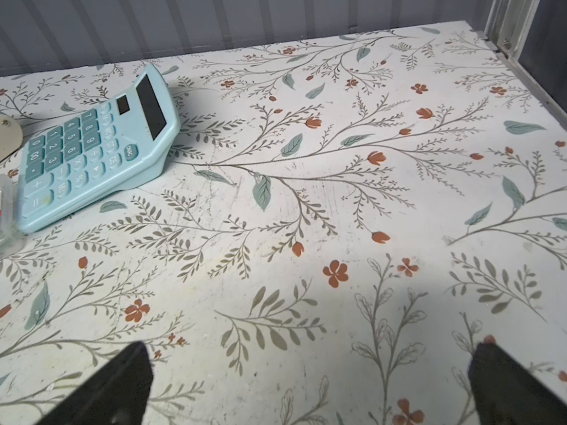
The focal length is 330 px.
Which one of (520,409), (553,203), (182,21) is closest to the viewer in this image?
(520,409)

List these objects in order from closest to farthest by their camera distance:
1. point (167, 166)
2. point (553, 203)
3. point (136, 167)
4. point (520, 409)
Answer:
point (520, 409), point (553, 203), point (136, 167), point (167, 166)

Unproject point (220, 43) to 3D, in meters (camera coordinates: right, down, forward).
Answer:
(-0.083, -0.211, 0.428)

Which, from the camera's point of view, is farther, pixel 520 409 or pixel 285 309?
pixel 285 309

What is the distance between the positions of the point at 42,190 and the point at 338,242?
0.773 feet

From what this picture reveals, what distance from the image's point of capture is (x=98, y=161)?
0.286m

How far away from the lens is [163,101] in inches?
11.33

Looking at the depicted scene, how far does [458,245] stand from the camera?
0.696 feet

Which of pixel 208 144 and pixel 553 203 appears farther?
pixel 208 144

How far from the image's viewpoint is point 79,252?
25.9 centimetres

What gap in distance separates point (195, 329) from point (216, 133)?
0.576 ft

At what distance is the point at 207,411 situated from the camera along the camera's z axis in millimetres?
184

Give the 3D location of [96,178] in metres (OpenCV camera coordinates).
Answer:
(-0.147, -0.027, 0.275)

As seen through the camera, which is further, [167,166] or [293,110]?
[293,110]

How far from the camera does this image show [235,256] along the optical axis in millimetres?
236

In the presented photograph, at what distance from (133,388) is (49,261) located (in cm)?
20.5

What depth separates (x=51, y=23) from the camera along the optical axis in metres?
0.420

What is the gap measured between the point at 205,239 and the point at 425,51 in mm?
319

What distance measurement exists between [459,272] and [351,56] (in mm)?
276

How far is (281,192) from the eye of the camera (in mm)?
264

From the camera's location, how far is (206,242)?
0.809 feet

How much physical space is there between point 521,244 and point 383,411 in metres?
0.133

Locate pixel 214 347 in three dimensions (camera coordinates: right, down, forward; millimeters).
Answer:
(-38, 71, 202)
